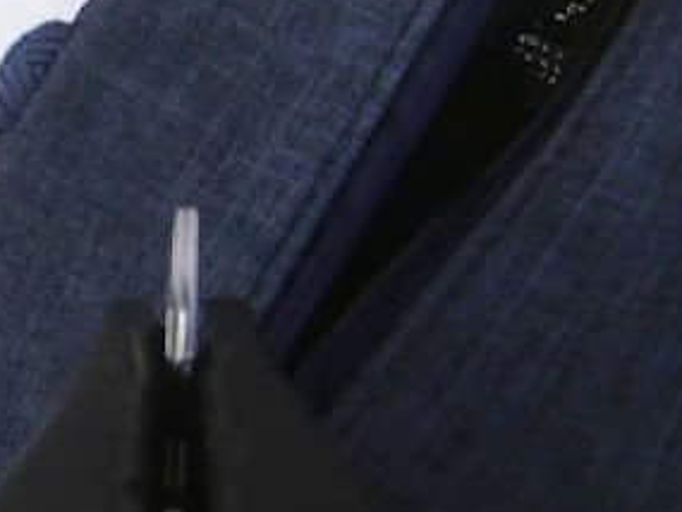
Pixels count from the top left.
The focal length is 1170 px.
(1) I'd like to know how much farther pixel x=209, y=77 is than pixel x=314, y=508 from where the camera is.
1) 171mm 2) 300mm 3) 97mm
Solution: 3) 97mm
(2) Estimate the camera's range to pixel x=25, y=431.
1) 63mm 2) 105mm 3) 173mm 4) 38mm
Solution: 3) 173mm
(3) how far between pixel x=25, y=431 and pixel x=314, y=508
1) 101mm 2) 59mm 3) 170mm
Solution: 1) 101mm
